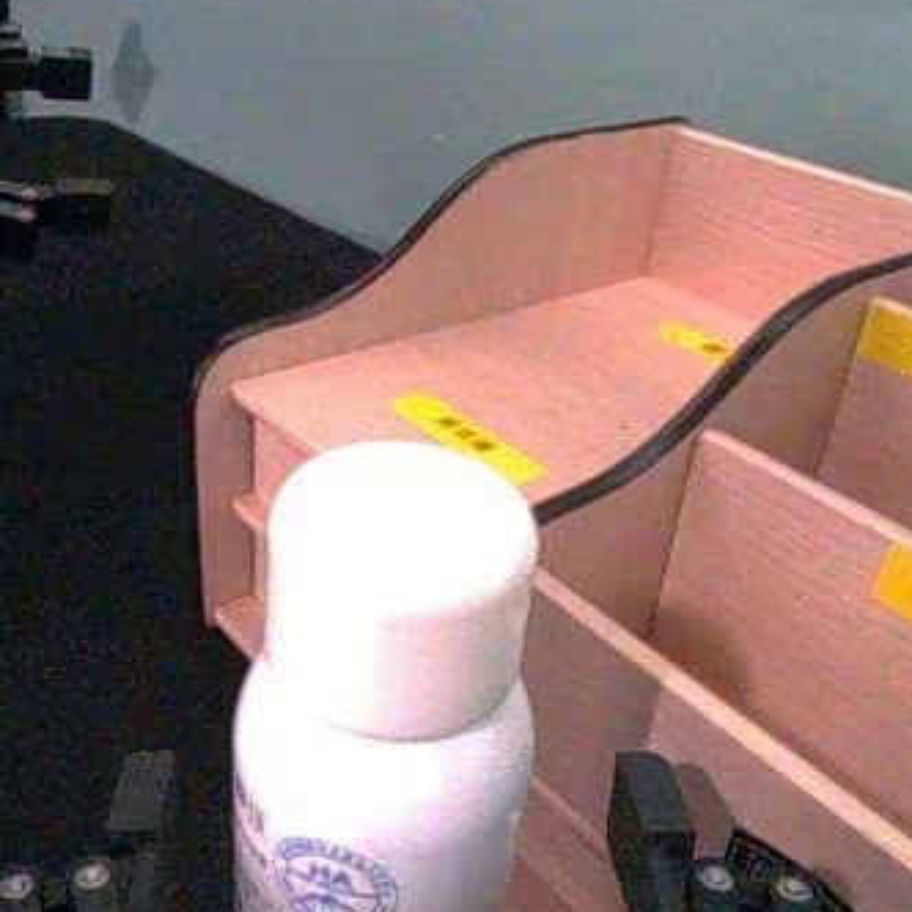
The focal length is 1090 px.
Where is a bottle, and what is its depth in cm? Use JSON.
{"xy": [385, 729], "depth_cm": 13.8}
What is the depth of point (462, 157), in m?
0.565
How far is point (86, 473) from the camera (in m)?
0.413
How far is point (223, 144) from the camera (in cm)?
74.4
